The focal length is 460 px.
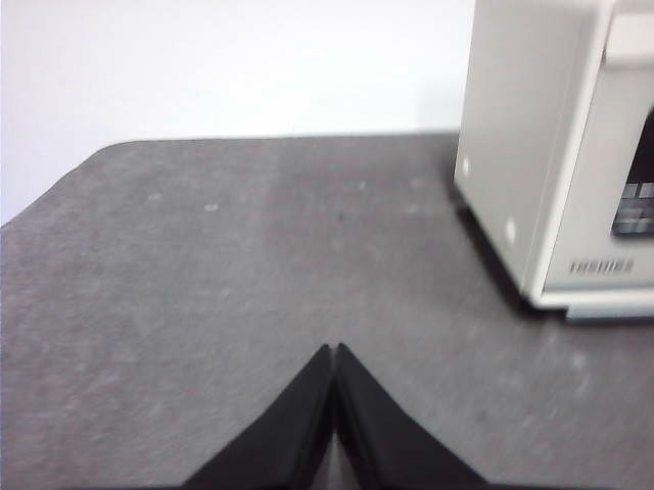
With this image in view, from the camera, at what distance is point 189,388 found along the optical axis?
0.289 m

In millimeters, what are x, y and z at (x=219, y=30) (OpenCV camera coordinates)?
(-159, -297, 642)

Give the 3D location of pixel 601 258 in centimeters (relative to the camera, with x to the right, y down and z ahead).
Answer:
(17.0, 0.8, 29.7)

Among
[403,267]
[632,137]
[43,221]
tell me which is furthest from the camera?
[43,221]

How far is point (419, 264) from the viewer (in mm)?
404

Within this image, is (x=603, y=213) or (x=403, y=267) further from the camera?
(x=403, y=267)

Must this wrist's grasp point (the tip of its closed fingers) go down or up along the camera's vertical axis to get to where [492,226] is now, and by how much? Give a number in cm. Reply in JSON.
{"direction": "up", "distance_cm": 4.6}

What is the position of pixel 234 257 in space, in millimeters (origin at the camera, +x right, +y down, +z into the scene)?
(-91, 11, 421)

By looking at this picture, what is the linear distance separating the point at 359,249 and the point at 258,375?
17.0 centimetres

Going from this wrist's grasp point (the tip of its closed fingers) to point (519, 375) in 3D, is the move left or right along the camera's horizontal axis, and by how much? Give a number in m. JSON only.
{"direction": "right", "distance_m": 0.115}

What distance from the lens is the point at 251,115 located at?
27.83 inches

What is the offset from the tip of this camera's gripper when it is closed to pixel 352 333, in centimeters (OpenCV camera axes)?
(1.1, 3.3, 20.7)

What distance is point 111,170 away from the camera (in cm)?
62.2

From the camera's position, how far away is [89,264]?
0.416 metres

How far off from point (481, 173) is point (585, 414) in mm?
206

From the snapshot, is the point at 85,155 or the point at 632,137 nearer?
the point at 632,137

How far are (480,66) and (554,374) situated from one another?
24.8 cm

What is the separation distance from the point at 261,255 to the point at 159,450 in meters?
0.202

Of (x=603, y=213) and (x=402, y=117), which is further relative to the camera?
(x=402, y=117)

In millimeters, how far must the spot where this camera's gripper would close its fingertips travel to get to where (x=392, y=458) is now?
54

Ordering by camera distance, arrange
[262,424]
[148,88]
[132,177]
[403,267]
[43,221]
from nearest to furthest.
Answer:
1. [262,424]
2. [403,267]
3. [43,221]
4. [132,177]
5. [148,88]

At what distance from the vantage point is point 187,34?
2.108 feet

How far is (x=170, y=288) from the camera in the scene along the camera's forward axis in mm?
382

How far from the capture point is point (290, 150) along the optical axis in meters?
0.679

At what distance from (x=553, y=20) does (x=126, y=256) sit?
0.380 m

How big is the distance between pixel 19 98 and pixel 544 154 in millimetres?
717

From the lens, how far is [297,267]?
15.96 inches
